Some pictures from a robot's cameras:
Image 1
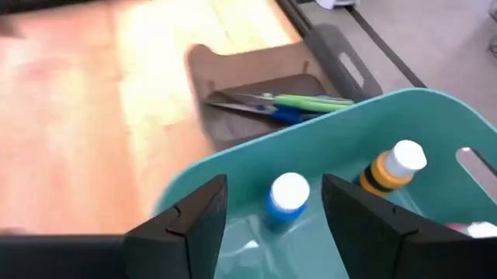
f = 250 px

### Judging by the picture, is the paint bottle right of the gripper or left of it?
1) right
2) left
1

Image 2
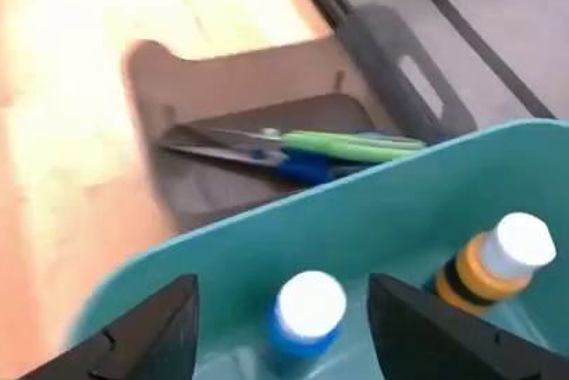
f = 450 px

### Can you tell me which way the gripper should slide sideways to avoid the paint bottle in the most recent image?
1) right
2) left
2

